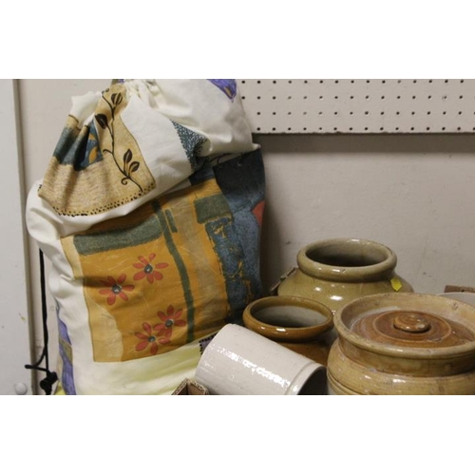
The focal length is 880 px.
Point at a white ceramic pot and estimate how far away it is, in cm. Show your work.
Position in the image: (256, 367)
Opposite edges: (201, 356), (326, 379)
Apparent size = √((326 − 201)² + (379 − 356)²) = 127 px
Actual size ≈ 16.3 cm
Depth = focal length × actual size ÷ apparent size = 880 × 16.3 ÷ 127 = 112.9 cm
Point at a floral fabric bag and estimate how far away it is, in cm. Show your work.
Position in the image: (149, 231)
Opposite edges: (118, 393), (178, 80)
Apparent size = √((178 − 118)² + (393 − 80)²) = 319 px
Actual size ≈ 46.8 cm
Depth = focal length × actual size ÷ apparent size = 880 × 46.8 ÷ 319 = 129.1 cm
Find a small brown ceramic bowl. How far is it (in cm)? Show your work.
Position in the image: (293, 324)
Opposite edges: (246, 307), (333, 339)
Apparent size = √((333 − 246)² + (339 − 307)²) = 93 px
Actual size ≈ 13.1 cm
Depth = focal length × actual size ÷ apparent size = 880 × 13.1 ÷ 93 = 124.0 cm
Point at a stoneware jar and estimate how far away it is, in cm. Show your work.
Position in the image: (343, 272)
Opposite edges: (282, 277), (395, 267)
Apparent size = √((395 − 282)² + (277 − 267)²) = 113 px
Actual size ≈ 16.7 cm
Depth = focal length × actual size ÷ apparent size = 880 × 16.7 ÷ 113 = 130.1 cm
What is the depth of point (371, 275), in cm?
125.9
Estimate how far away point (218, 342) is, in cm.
115.5
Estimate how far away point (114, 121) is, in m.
1.281
